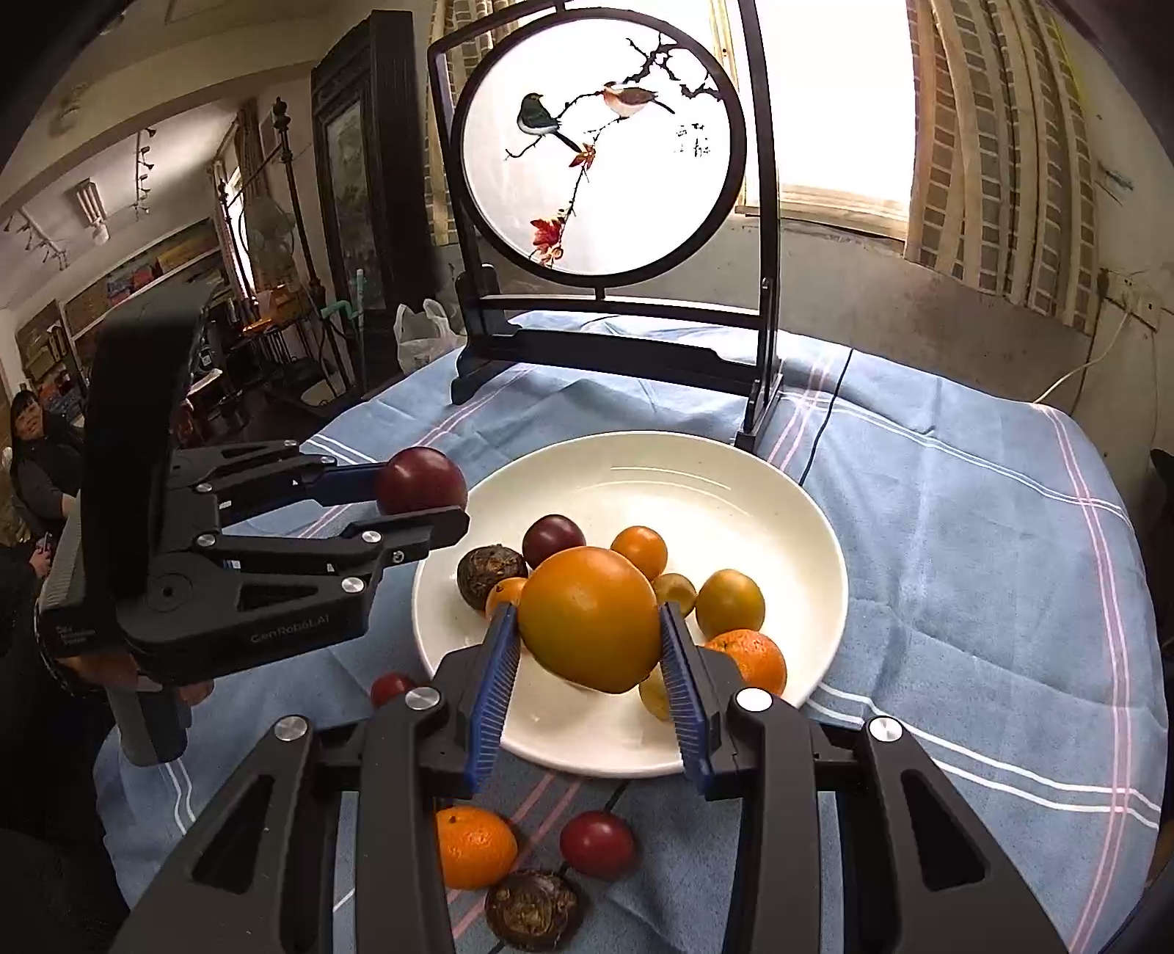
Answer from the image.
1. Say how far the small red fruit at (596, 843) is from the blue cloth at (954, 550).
approximately 310 millimeters
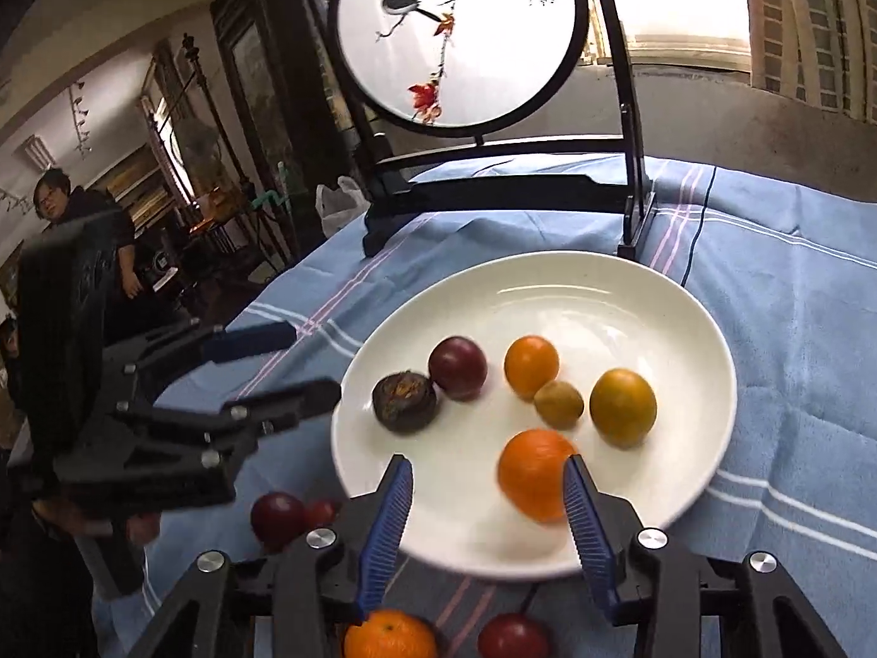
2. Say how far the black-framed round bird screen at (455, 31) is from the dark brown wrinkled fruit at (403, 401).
approximately 365 millimeters
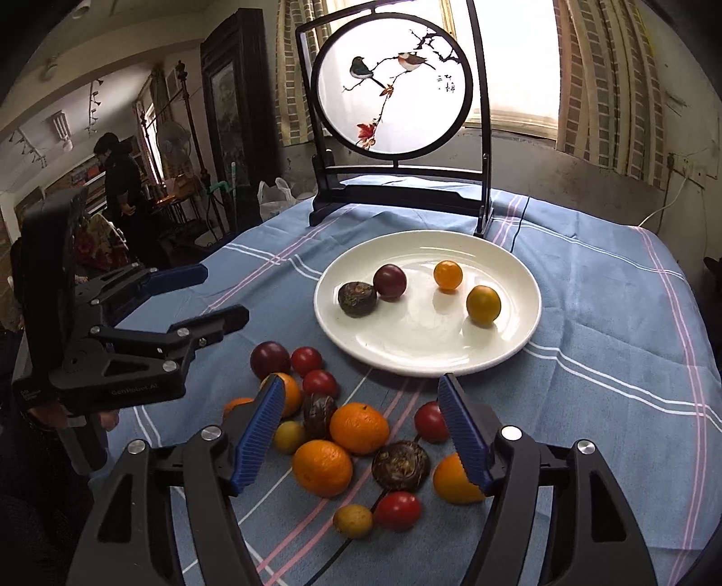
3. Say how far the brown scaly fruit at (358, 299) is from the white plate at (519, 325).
approximately 174 millimeters
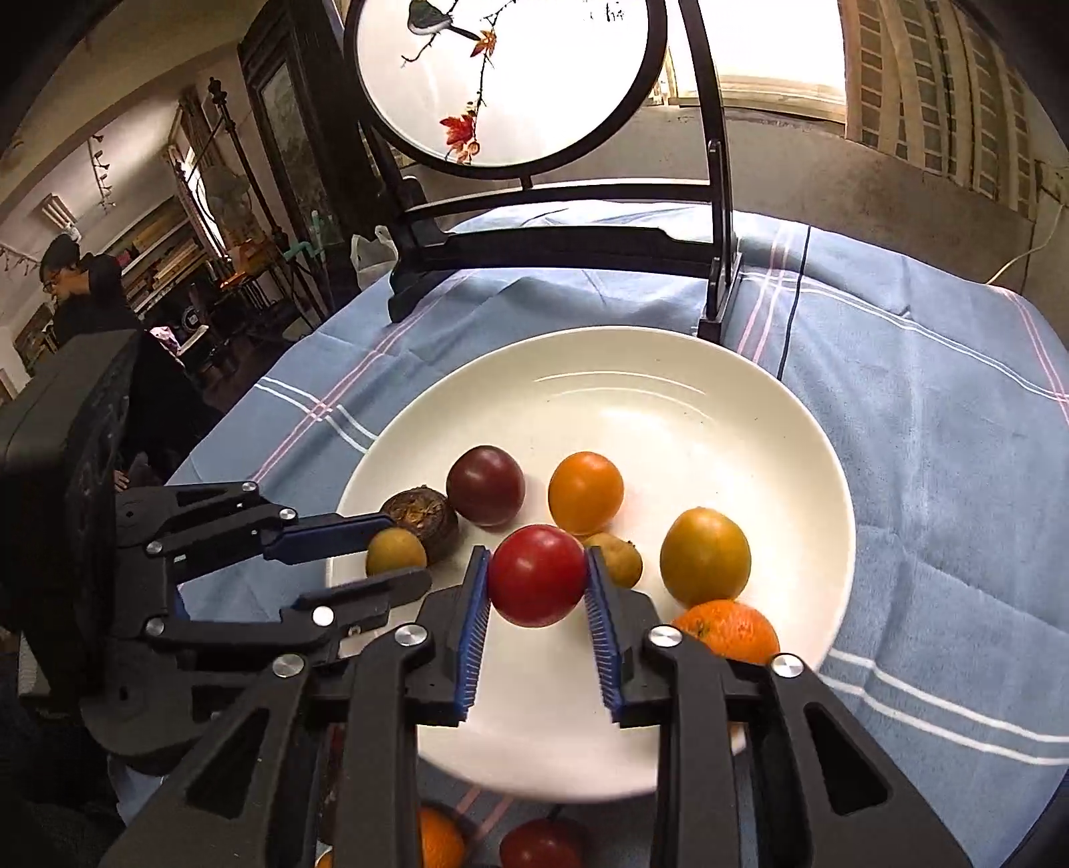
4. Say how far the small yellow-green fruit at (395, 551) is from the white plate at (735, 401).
approximately 187 millimeters
